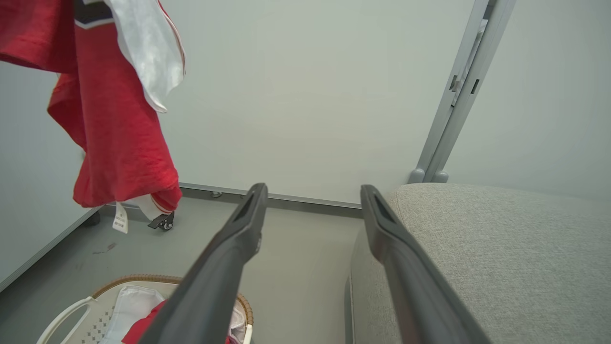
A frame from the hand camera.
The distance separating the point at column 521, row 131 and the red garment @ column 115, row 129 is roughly 84.7 centimeters.
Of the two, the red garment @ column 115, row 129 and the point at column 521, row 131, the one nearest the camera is the red garment @ column 115, row 129.
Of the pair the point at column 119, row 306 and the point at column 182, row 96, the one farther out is the point at column 182, row 96.
